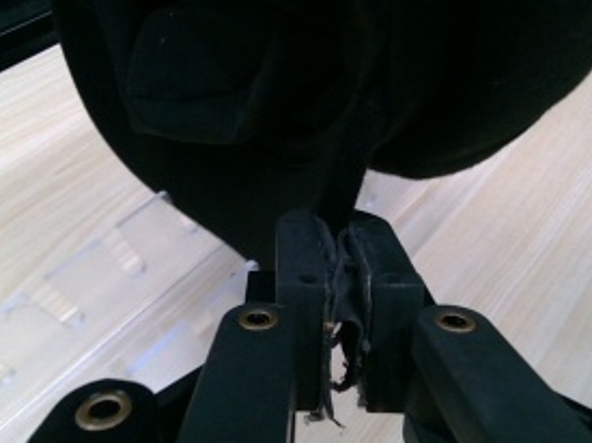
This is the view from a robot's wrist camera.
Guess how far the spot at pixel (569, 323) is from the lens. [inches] 9.9 in.
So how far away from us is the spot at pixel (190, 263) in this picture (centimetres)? 27.9 cm.
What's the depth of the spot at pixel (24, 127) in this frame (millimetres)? 387 mm.
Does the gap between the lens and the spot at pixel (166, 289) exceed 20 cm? Yes.
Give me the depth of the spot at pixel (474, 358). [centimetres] 6.6 cm.
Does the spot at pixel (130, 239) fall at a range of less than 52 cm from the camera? Yes.
